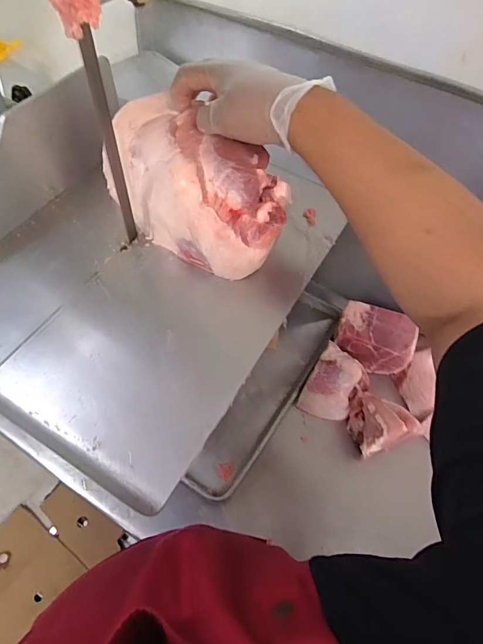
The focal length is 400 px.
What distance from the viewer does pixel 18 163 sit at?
1.339 feet

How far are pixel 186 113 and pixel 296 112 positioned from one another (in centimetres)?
12.6

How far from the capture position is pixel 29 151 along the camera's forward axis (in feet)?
1.353

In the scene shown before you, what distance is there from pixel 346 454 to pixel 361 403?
0.359 feet

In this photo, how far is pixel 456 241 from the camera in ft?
0.955

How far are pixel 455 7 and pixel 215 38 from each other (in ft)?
1.153

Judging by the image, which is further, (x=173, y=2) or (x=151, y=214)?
(x=173, y=2)

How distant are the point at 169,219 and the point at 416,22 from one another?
420 mm

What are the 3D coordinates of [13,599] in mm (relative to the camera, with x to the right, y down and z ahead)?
(-676, 824, 1188)

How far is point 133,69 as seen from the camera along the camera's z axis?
68.2 centimetres

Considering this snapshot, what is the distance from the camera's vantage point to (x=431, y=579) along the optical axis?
339 mm

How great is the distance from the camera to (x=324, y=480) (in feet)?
2.246

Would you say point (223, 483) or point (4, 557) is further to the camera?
point (4, 557)

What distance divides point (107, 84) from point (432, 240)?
40.0 cm

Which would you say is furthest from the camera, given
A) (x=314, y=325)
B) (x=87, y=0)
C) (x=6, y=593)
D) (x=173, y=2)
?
(x=6, y=593)

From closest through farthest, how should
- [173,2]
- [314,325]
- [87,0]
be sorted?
[87,0]
[173,2]
[314,325]

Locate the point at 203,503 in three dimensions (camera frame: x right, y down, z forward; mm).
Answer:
(-61, 287, 634)

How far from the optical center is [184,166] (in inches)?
14.63

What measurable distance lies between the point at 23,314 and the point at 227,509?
0.441 meters

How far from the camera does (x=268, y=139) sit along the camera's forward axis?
359mm

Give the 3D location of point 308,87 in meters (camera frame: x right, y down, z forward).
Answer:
(0.057, -0.199, 0.340)

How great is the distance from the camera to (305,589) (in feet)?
0.871

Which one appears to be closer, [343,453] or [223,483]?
[223,483]
